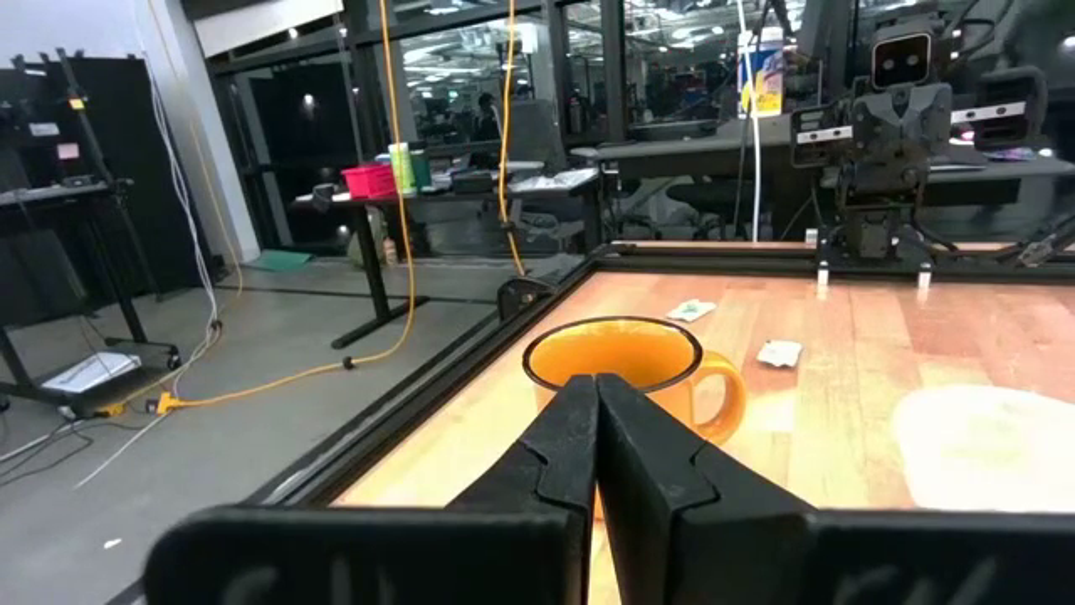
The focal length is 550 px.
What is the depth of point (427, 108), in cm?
394.2
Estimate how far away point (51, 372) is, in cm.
282.5
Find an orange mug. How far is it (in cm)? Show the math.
Location: (644, 350)
Endpoints: (526, 349), (747, 393)
Size in pixels = √((747 − 526)² + (393 − 349)²) = 225 px
Actual size ≈ 15.1 cm
Depth = focal length × actual size / size in pixels = 550 × 15.1 / 225 = 36.9 cm
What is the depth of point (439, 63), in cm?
382.3
